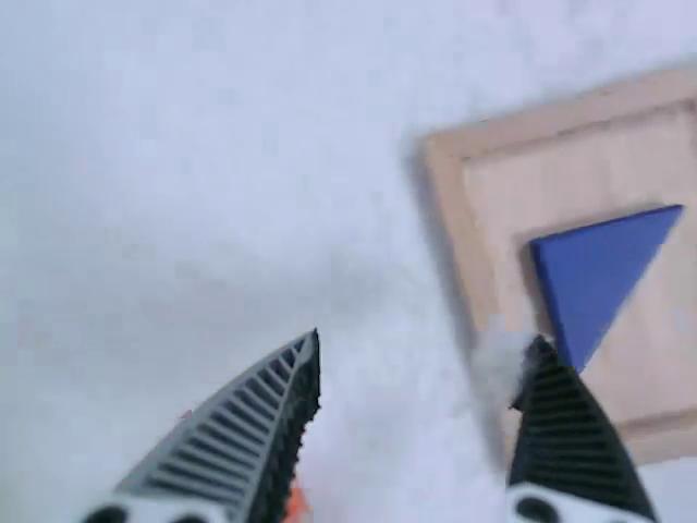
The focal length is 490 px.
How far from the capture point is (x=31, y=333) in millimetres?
177

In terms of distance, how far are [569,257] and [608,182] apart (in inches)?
1.07

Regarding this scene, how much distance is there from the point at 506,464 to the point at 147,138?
16.6cm

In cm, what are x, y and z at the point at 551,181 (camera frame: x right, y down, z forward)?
(6.6, -2.6, 16.0)

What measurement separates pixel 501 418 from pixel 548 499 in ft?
0.301

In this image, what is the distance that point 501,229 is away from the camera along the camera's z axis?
16.2 centimetres

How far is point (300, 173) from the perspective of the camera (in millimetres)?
167

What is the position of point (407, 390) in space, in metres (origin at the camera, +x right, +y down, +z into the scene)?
(0.020, 0.045, 0.170)

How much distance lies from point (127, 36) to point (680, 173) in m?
0.185

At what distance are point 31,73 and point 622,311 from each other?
21.4 centimetres

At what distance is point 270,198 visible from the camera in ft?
0.551

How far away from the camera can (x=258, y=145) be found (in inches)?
6.56

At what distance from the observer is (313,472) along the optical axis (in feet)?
0.570

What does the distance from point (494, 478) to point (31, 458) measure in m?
0.168

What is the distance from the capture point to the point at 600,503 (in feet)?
0.258

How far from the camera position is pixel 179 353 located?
174 mm

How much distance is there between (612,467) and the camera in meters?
0.084

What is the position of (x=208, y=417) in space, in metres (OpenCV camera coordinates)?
(-0.027, 0.030, 0.094)
